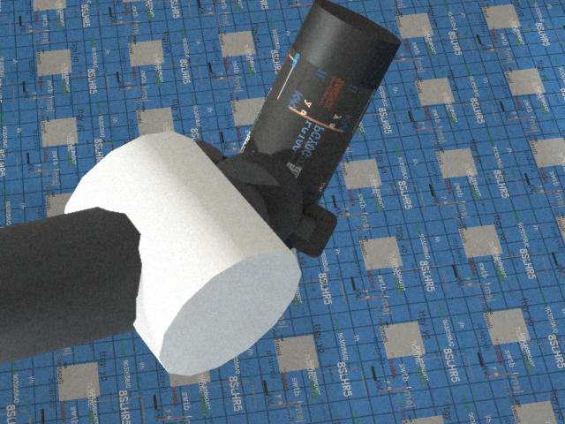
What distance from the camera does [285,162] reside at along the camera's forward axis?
40.81 inches

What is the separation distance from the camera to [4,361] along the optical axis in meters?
0.802

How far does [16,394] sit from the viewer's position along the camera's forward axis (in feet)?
6.847

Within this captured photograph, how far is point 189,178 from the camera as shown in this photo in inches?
32.71

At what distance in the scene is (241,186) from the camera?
90.3 centimetres

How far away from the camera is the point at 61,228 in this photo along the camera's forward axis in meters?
0.805

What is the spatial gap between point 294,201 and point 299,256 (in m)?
1.269

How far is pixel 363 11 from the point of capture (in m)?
2.618

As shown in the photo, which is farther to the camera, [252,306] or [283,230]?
[283,230]

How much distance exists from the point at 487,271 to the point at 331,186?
316 millimetres

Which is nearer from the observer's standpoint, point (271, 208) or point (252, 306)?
point (252, 306)

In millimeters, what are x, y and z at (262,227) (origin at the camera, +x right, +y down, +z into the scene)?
(-12, 10, 829)

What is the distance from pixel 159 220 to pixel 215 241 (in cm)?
3.9

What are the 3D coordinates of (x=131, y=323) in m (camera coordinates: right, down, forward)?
(-0.093, 0.069, 0.823)

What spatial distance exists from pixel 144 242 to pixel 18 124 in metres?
1.673

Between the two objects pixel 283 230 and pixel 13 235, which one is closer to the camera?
pixel 13 235

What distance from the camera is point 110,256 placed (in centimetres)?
80.1

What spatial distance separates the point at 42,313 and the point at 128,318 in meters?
0.056

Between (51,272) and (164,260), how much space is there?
0.067 metres

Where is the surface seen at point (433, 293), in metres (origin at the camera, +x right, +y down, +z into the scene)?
(0.252, 0.136, 2.216)

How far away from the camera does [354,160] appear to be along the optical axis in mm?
2387
